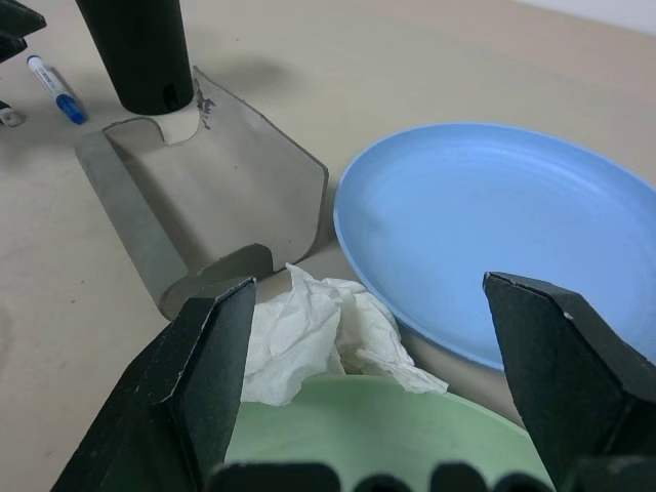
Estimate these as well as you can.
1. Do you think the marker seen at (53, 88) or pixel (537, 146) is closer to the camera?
Closer: pixel (537, 146)
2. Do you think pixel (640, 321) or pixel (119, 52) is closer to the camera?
Closer: pixel (640, 321)
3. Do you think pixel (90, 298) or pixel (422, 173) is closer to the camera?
Closer: pixel (90, 298)
